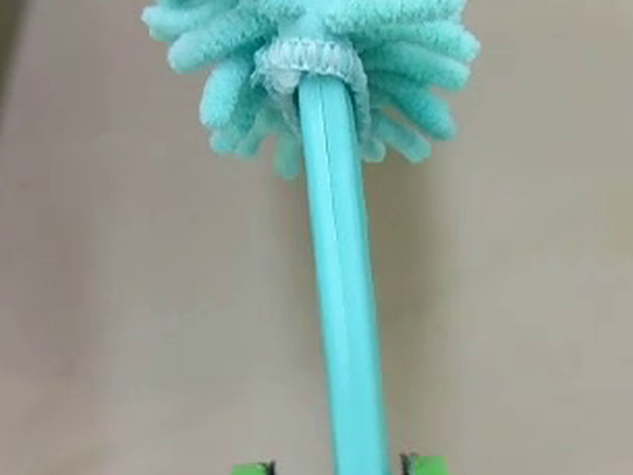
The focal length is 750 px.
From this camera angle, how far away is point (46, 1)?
0.480 m

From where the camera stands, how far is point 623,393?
36.1 cm

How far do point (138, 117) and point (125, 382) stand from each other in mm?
159

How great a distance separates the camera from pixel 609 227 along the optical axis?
1.282 feet

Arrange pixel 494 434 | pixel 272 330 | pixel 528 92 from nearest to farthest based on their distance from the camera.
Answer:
pixel 494 434 < pixel 272 330 < pixel 528 92

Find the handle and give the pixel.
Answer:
(343, 334)

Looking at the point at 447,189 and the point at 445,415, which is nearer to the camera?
the point at 445,415

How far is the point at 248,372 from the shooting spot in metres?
0.384

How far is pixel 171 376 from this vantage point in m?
0.387

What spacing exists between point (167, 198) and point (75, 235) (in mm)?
58

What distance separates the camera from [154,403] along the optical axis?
38.3cm

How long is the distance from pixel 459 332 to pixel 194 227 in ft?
0.508

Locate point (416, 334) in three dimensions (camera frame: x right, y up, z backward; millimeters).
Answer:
(51, -50, -382)

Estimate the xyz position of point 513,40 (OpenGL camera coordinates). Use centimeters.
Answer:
(11.9, 11.9, -43.4)

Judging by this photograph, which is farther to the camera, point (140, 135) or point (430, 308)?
point (140, 135)

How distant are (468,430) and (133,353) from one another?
0.180 m

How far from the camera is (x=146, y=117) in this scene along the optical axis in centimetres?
44.0

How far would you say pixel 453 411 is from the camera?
36.7 centimetres
